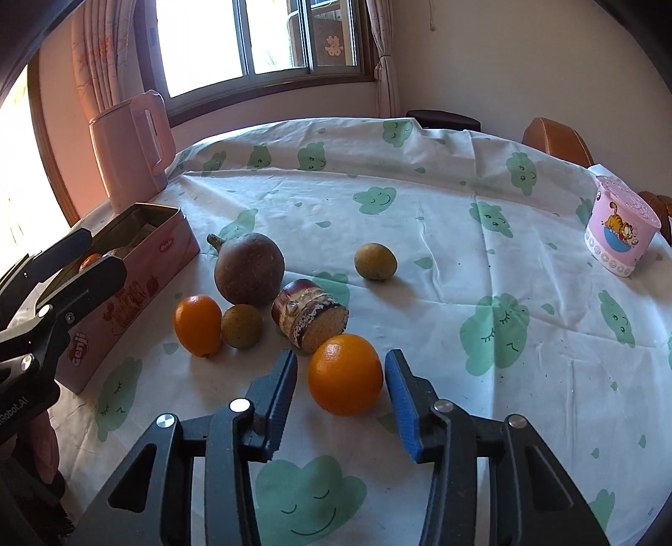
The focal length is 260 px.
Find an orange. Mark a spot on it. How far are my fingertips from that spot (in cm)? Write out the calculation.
Where the fingertips would meet: pixel (341, 360), depth ≈ 12.9 cm
Orange: pixel (344, 370), depth ≈ 10.3 cm
Forward = object depth − fingertip depth = 10.3 − 12.9 = -2.6 cm
Right of the fingertips ≈ 0.1 cm
Down from the fingertips ≈ -0.3 cm
Total distance = √(forward² + right² + down²) = √((-2.6)² + 0.1² + (-0.3)²) = 2.6 cm
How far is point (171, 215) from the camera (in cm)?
21.6
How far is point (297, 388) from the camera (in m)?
0.129
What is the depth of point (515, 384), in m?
0.113
